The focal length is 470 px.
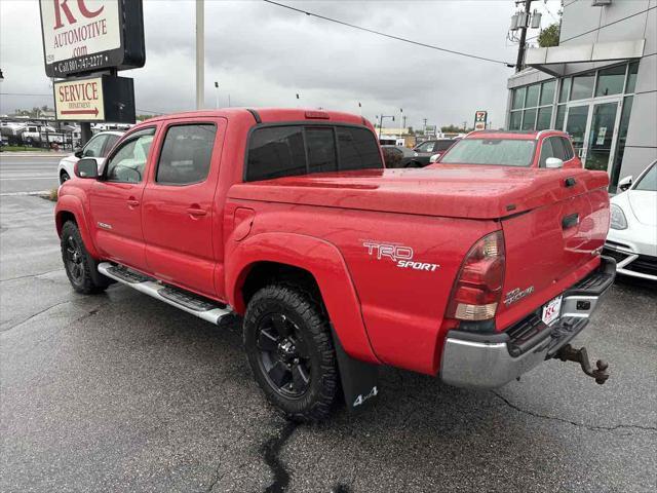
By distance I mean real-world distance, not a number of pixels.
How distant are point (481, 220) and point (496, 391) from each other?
1811mm

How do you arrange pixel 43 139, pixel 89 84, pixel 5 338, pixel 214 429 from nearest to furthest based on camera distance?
1. pixel 214 429
2. pixel 5 338
3. pixel 89 84
4. pixel 43 139

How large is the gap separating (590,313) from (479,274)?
1205 millimetres

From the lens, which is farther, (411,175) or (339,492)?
(411,175)

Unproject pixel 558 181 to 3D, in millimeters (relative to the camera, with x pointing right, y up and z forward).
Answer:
(1189, 336, 2441)

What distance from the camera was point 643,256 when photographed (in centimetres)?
500

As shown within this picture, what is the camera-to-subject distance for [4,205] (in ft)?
38.5

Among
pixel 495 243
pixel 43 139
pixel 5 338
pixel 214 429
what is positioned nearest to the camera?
pixel 495 243

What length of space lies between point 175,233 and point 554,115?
16087mm

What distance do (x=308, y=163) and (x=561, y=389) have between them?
7.95 ft

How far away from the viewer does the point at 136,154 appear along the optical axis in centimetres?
414

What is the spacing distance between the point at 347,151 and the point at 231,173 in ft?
4.06

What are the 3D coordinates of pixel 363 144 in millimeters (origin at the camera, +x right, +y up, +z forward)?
(317, 913, 4230)

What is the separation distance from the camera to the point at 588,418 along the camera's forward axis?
297 cm

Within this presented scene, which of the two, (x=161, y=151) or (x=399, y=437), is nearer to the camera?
(x=399, y=437)

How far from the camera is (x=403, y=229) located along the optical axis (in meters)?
2.13

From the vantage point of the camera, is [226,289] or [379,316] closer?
[379,316]

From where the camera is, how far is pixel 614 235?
5.24 metres

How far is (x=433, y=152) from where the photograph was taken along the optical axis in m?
20.5

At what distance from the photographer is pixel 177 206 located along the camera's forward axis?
3.43 m

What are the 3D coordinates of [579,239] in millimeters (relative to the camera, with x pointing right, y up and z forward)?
(1438, 38, 2711)

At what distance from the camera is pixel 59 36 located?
36.7 feet

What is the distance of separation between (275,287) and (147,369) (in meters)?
1.48
